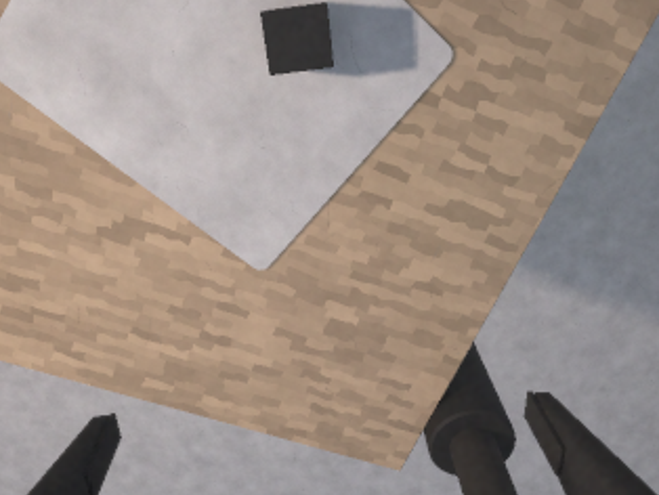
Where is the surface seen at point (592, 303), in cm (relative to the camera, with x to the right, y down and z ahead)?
(69.5, 14.9, 156.2)

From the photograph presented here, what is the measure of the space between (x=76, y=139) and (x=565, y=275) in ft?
4.38

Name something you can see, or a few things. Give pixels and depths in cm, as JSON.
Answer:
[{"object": "block", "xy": [296, 38], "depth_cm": 41.3}]

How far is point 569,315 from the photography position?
1.58 metres

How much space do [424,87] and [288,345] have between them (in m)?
0.27

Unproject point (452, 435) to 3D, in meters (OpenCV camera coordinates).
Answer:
(0.125, 0.192, 0.589)

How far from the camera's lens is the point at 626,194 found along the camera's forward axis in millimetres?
1448

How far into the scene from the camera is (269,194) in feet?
1.66

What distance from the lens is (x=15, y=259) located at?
1.728ft

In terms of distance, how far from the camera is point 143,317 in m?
0.55

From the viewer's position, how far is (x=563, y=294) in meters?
1.55

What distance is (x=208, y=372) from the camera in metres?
0.58

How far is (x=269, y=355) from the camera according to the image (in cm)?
57.4
